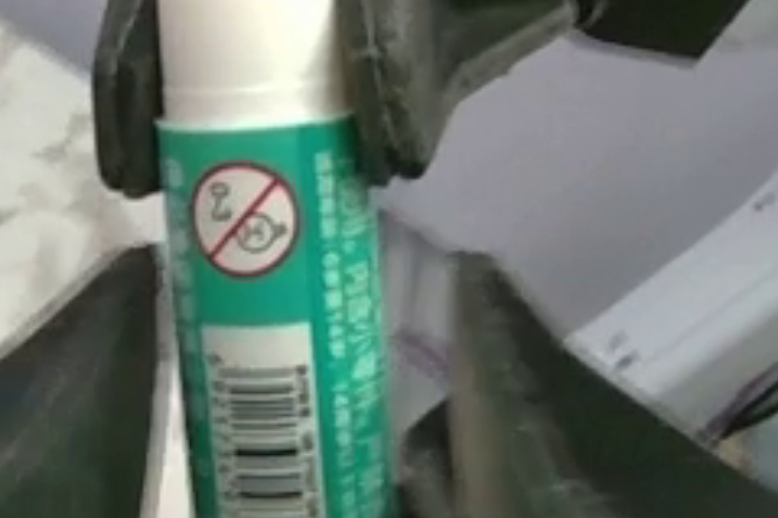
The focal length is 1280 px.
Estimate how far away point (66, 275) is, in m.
0.69
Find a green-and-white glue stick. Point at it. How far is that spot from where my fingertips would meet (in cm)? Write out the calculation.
Where the fingertips would meet: pixel (308, 278), depth ≈ 14.9 cm
Green-and-white glue stick: pixel (271, 216), depth ≈ 11.0 cm
Ahead = object depth - fingertip depth = 11.0 - 14.9 = -3.9 cm
Right of the fingertips ≈ -0.1 cm
Down from the fingertips ≈ -1.0 cm
Straight-line distance = √(ahead² + right² + down²) = √((-3.9)² + (-0.1)² + (-1.0)²) = 4.0 cm
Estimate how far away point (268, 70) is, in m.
0.11
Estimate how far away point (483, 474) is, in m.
0.10
